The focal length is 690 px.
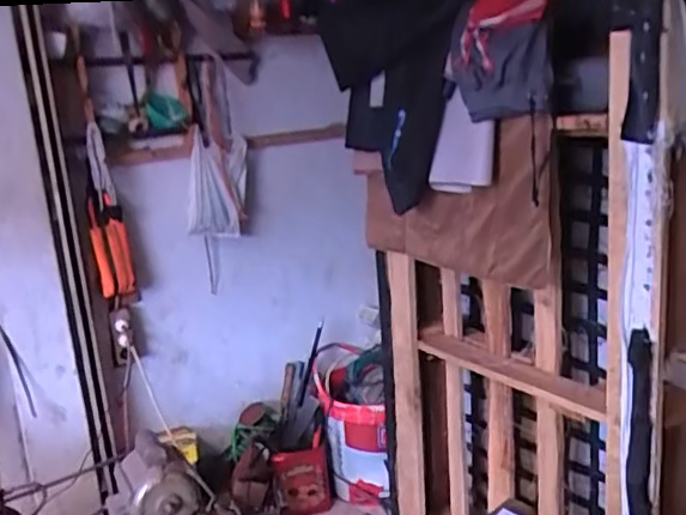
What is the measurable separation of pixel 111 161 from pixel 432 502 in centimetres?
128.3

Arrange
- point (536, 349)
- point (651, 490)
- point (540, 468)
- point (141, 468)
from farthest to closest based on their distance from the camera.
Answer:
1. point (540, 468)
2. point (536, 349)
3. point (141, 468)
4. point (651, 490)

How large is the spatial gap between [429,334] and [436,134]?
0.625 m

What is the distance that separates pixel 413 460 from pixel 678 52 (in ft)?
3.596

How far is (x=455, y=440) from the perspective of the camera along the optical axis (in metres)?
1.866

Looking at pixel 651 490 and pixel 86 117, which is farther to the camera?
pixel 86 117

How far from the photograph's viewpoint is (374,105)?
4.954ft

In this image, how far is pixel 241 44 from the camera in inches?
69.02

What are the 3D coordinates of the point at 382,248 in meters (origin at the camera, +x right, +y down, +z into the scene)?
(0.098, -0.022, 1.717)

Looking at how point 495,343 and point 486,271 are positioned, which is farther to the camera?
point 495,343

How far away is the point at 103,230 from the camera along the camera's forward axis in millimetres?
1747

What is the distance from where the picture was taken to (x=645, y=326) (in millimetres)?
1200

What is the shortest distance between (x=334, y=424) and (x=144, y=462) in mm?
699

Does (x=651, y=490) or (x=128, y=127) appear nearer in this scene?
(x=651, y=490)

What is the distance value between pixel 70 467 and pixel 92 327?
0.344 meters

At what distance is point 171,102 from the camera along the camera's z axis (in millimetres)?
1746

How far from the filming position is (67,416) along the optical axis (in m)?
1.709

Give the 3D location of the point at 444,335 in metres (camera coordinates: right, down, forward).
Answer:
(0.261, 0.201, 1.779)

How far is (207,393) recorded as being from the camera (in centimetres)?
204.1

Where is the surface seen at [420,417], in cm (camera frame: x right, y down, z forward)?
(19.8, 40.6, 176.2)

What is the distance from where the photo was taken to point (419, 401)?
71.12 inches

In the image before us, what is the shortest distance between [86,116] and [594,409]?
1.315 metres

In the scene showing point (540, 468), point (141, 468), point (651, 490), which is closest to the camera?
point (651, 490)
